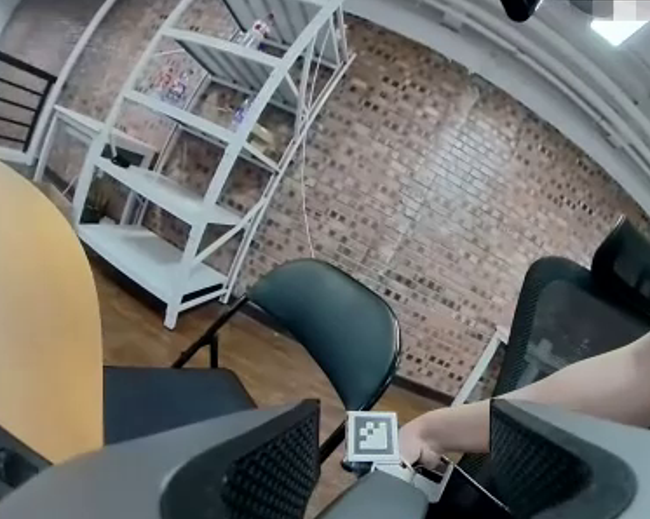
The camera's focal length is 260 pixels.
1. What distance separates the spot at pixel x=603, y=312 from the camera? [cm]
It's roughly 24.5 cm from the lens.
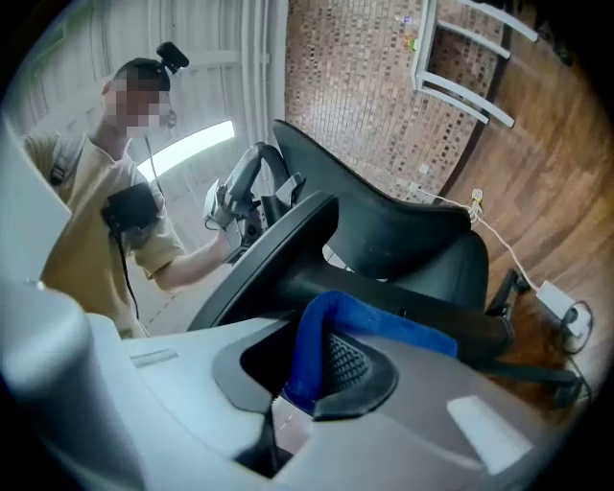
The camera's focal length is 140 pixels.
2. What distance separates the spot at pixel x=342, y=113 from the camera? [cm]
It's roughly 134.8 cm from the lens.
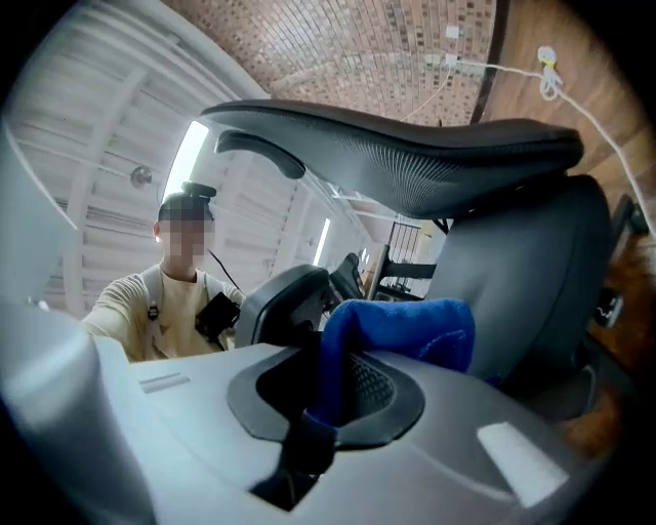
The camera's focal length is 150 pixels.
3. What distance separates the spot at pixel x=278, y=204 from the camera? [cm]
It's roughly 295.8 cm from the lens.
